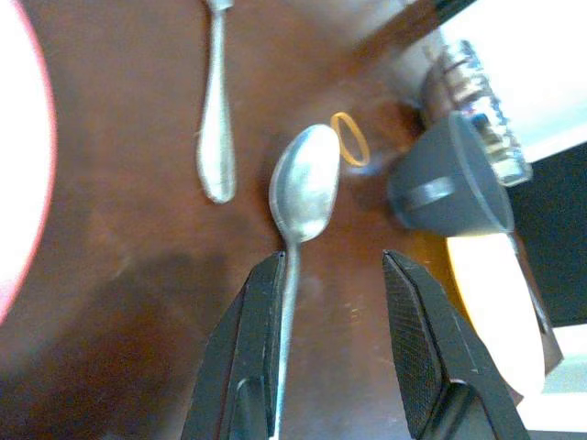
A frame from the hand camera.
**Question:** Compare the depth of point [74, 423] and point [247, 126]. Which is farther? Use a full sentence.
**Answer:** Depth comparison of point [74, 423] and point [247, 126]: the farther is point [247, 126].

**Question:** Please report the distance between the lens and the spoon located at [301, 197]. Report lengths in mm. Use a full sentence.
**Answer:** The distance between the lens and the spoon located at [301, 197] is 173 millimeters.

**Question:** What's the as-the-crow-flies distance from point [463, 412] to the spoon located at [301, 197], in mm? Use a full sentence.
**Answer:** The estimated distance from the spoon located at [301, 197] to point [463, 412] is 118 millimeters.

